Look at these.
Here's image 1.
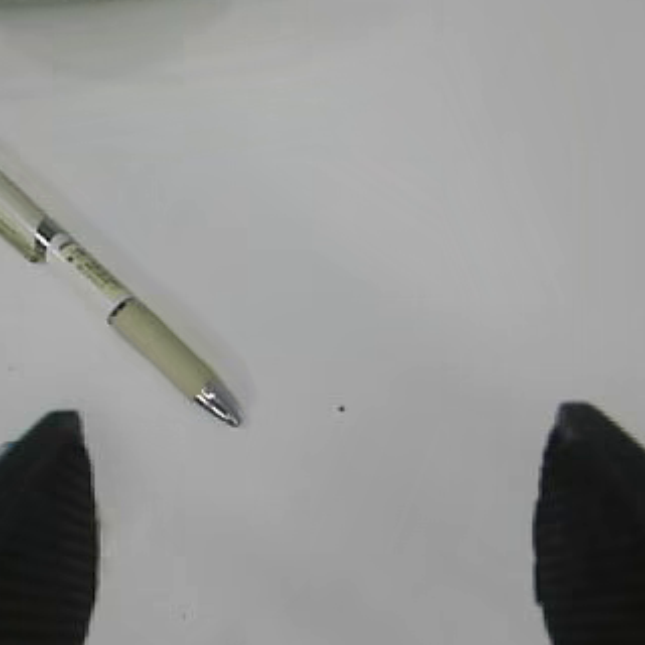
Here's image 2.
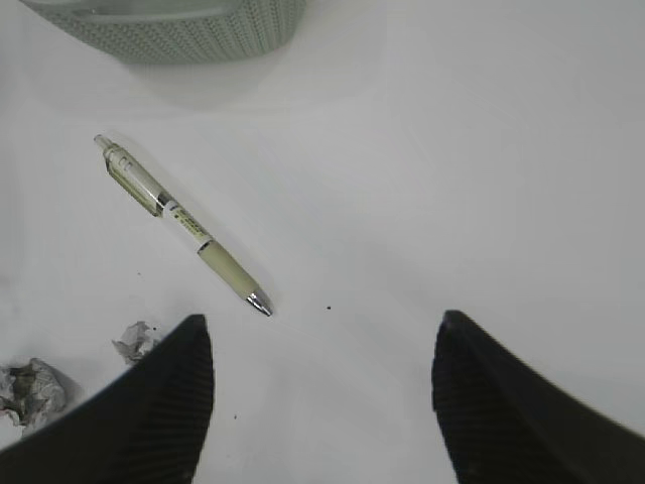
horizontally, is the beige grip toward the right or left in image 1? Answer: Left.
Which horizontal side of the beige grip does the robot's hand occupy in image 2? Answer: Right.
